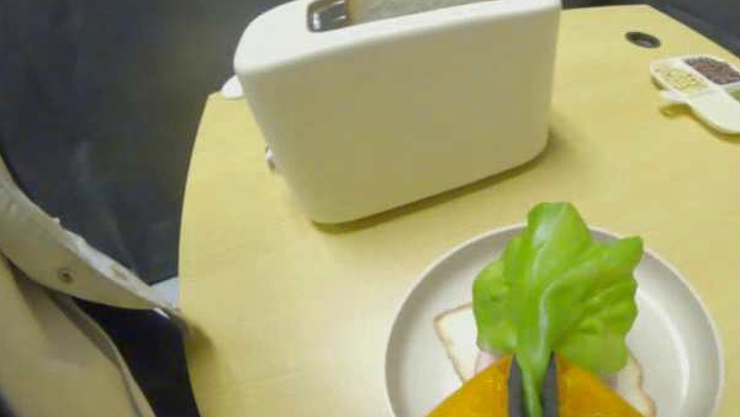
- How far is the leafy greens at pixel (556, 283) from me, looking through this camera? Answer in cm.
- I'd say 13cm.
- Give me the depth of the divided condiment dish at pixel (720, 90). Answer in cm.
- 31cm from the camera.
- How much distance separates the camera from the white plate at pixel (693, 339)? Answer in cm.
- Close to 17cm.
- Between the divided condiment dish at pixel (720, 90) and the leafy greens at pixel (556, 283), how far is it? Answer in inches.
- Straight line: 16in.
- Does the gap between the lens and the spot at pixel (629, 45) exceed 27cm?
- Yes.
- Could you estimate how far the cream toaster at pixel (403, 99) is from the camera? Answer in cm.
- About 24cm from the camera.
